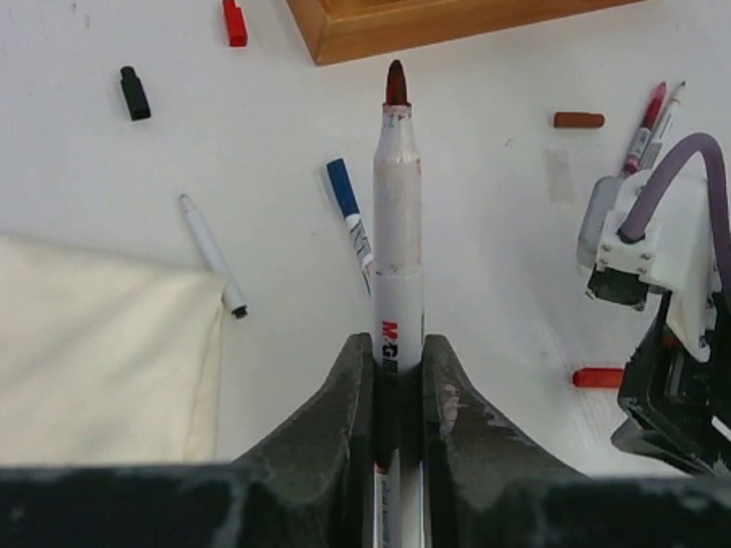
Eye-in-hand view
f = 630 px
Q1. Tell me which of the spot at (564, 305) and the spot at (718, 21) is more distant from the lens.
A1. spot at (718, 21)

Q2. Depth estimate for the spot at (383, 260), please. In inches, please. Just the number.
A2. 4.3

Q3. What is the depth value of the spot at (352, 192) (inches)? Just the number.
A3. 16.2

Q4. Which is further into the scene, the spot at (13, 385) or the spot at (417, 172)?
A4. spot at (13, 385)

